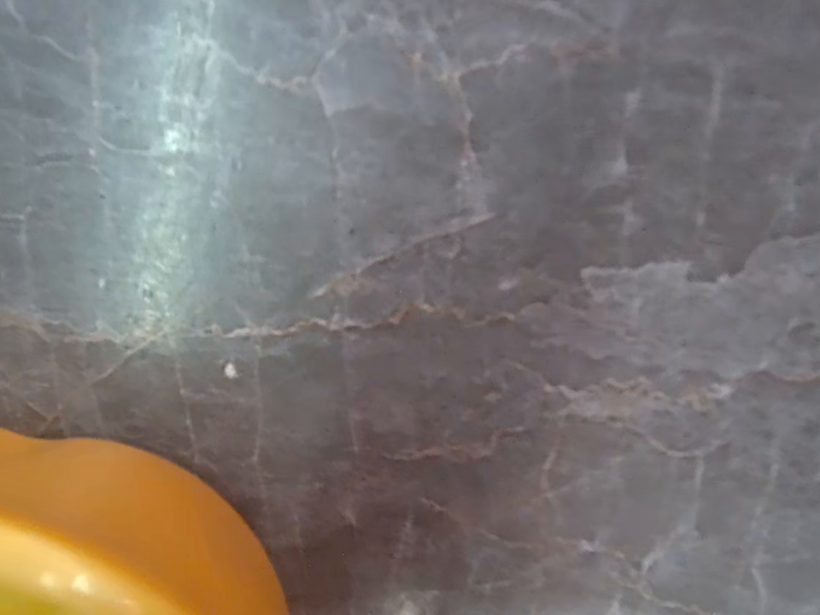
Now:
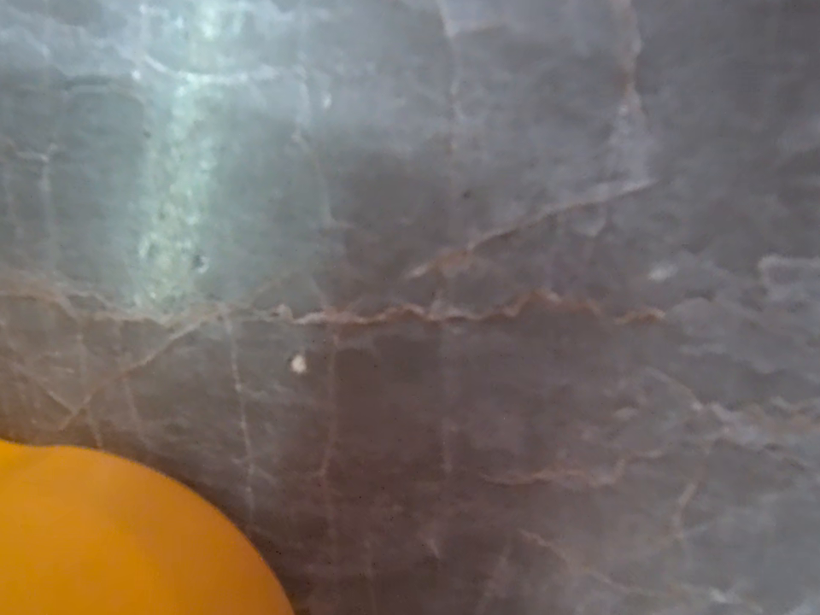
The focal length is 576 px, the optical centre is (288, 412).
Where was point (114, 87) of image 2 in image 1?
[75, 162]
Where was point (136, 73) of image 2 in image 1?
[92, 151]
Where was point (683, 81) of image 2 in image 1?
[506, 140]
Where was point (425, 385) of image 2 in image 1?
[332, 382]
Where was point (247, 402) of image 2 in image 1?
[190, 403]
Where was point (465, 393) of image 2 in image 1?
[365, 387]
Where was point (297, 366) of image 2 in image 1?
[229, 371]
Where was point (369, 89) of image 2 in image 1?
[270, 155]
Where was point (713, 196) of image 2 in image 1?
[539, 223]
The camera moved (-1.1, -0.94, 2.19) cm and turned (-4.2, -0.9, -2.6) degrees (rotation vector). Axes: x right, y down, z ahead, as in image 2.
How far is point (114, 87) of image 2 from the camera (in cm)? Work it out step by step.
Match in image 1: (75, 162)
Lens distortion: small, but non-square pixels can throw off triangulation
Estimated depth ≈ 8.4 cm
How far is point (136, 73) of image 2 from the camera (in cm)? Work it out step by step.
Match in image 1: (92, 151)
Lens distortion: small, but non-square pixels can throw off triangulation
Estimated depth ≈ 8.3 cm
